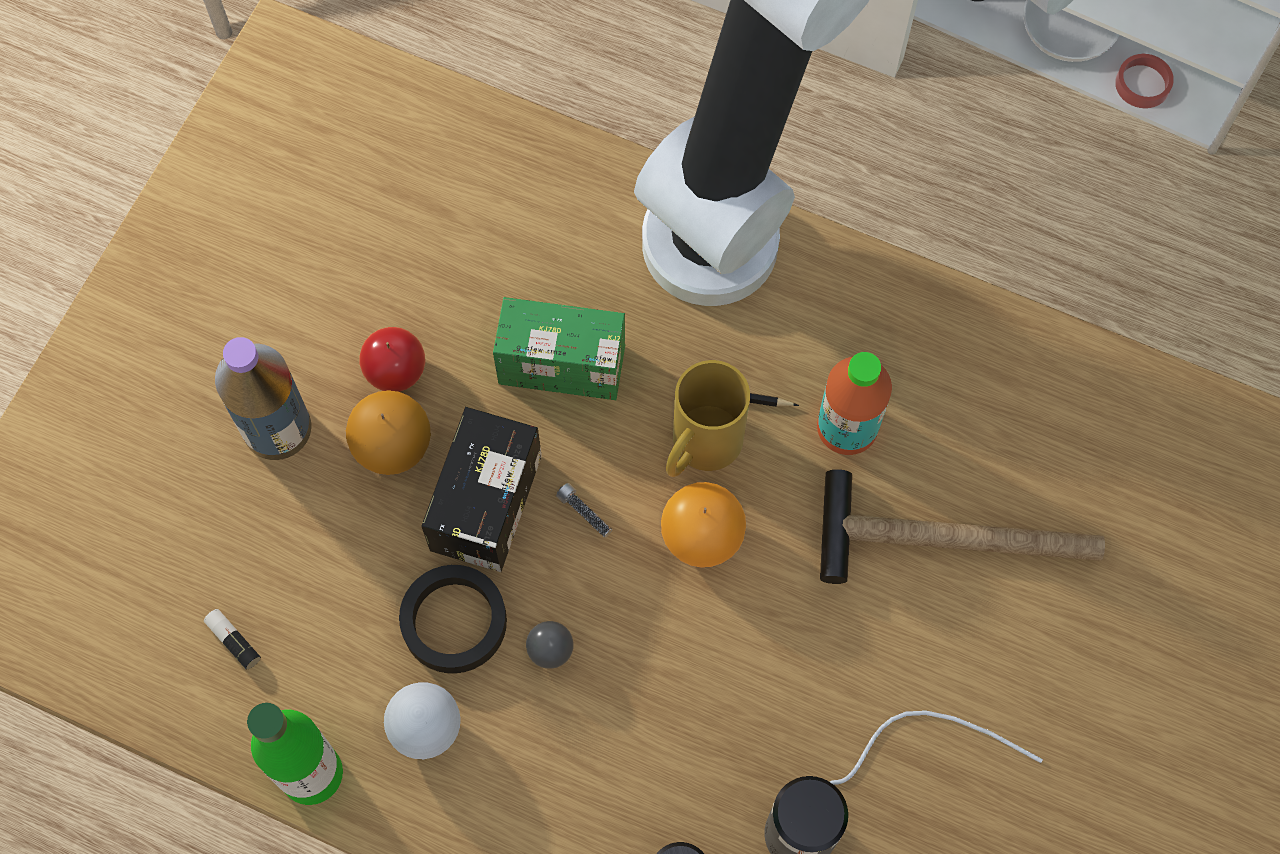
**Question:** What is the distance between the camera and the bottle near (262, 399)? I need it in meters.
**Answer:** 1.72

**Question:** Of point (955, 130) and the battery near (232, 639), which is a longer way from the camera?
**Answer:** point (955, 130)

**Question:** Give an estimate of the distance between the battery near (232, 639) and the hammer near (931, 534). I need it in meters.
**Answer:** 0.68

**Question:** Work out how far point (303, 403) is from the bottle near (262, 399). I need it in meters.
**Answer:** 0.10

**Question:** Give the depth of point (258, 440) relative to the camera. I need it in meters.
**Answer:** 1.80

